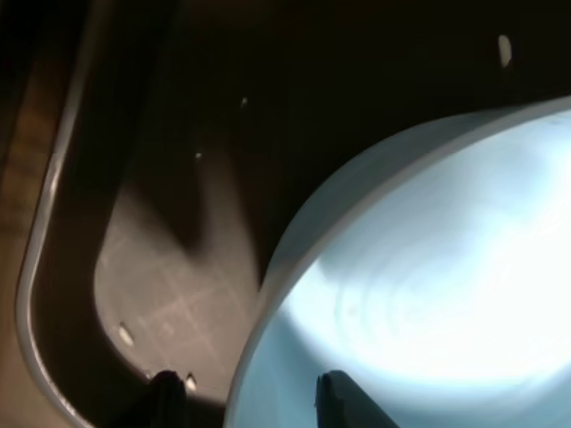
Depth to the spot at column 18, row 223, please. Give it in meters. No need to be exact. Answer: 0.11
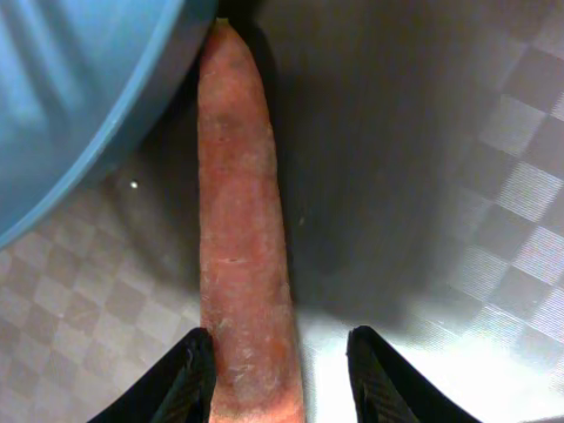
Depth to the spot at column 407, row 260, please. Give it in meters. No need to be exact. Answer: 0.11
